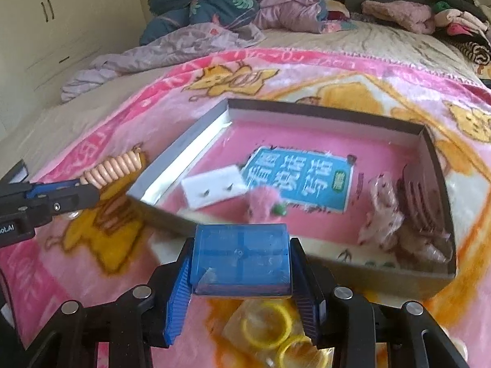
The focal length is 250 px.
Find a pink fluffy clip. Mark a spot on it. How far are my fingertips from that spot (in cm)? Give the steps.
Where the fingertips would meet: pixel (243, 252), depth: about 12.9 cm
Pink fluffy clip: pixel (265, 205), depth: about 21.0 cm
Forward = object depth - fingertip depth = 21.0 - 12.9 = 8.1 cm
Right of the fingertips: about 1.9 cm
Down from the fingertips: about -1.8 cm
Total distance = sqrt(forward^2 + right^2 + down^2) = sqrt(8.1^2 + 1.9^2 + (-1.8)^2) = 8.5 cm
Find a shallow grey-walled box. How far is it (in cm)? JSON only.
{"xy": [171, 166], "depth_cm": 29.3}
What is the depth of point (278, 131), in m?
0.350
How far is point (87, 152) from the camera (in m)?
0.411
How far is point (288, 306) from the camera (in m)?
0.174
